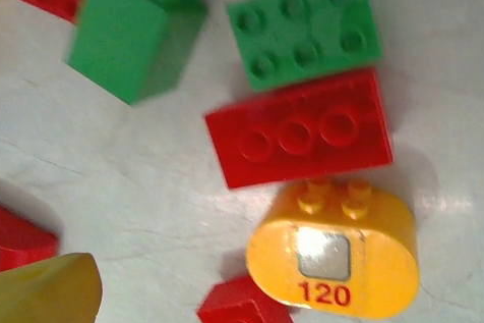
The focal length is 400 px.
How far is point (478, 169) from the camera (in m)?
0.151
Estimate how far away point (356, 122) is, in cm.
13.4
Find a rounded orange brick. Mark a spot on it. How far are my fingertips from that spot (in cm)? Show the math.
Where the fingertips would meet: pixel (295, 273), depth ≈ 9.3 cm
Rounded orange brick: pixel (333, 249), depth ≈ 14.2 cm
Ahead = object depth - fingertip depth = 14.2 - 9.3 = 4.9 cm
Right of the fingertips ≈ 1.4 cm
Down from the fingertips ≈ 1.0 cm
Total distance = √(ahead² + right² + down²) = √(4.9² + 1.4² + 1.0²) = 5.2 cm
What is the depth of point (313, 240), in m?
0.143
